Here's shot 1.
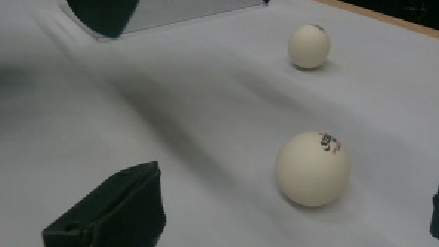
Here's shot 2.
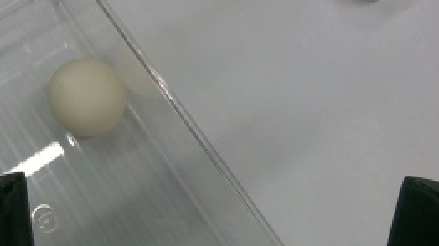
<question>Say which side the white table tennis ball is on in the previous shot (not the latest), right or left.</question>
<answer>right</answer>
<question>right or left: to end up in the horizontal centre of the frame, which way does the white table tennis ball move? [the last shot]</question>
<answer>right</answer>
